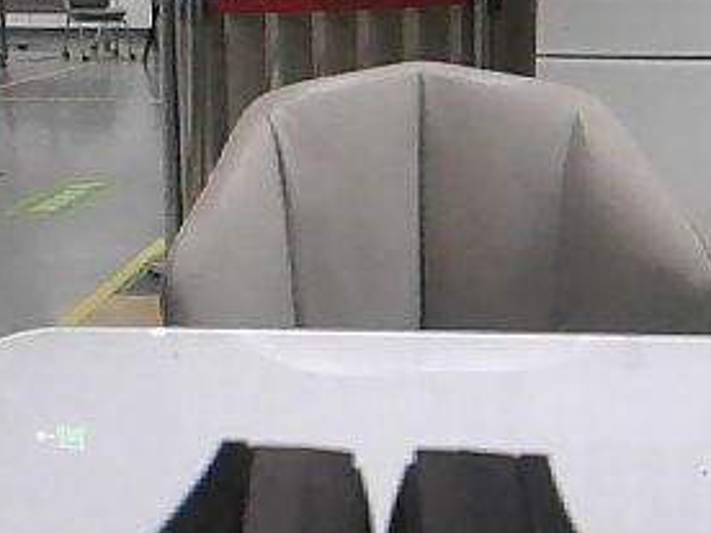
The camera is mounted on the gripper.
(1) Roughly how far is point 413,194 from point 539,135 in the actual scene (millimetres)? Format: JSON
Solution: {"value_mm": 133}
(2) How much distance separates the camera from point 503,529 (millimetres)? Format: JSON
Solution: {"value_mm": 99}
(3) What depth does the camera see point 539,135 at (millimetres)? Format: JSON
Solution: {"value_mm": 1187}
(4) Does the gap between the lens and point 325,480 exceed 300 millimeters? Format: JSON
Solution: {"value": false}
(5) what is distance between point 240,436 and point 325,480
(in millimetres) Format: JSON
Solution: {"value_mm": 640}
(6) Which one is deeper in the image, point 238,333 or point 413,194? Format: JSON
Solution: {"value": "point 413,194"}
(7) Is the camera closer to point 596,227 than to point 240,436? Format: JSON
Solution: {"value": false}
